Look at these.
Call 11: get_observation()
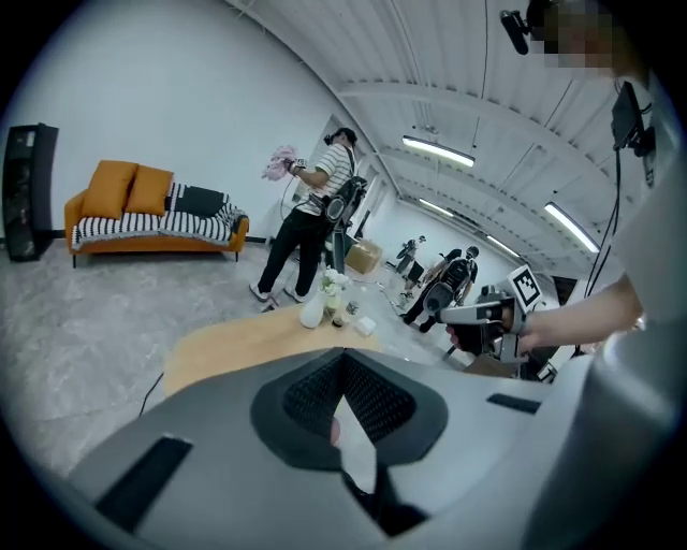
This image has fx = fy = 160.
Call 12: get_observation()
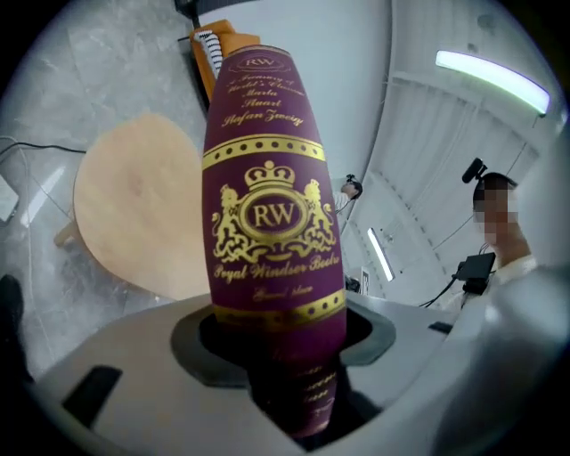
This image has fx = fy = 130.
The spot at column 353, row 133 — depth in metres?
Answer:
About 1.97 metres
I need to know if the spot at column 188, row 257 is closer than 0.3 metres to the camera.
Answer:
No
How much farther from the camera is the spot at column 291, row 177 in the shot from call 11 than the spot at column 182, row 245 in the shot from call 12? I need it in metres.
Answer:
1.89 metres
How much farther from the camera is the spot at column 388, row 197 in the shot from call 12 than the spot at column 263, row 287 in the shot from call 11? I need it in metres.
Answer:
0.72 metres
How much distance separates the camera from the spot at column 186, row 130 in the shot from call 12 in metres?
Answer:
About 0.90 metres
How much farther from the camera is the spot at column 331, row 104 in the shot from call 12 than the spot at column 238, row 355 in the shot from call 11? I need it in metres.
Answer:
1.13 metres
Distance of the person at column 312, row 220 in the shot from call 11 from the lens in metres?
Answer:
About 1.18 metres
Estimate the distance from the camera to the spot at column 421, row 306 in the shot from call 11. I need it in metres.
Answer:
About 2.07 metres
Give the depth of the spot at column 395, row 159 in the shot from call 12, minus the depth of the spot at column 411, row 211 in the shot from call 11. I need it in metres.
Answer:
-2.88 metres
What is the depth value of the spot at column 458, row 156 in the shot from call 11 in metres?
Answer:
About 1.72 metres
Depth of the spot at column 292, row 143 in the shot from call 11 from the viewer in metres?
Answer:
About 1.90 metres
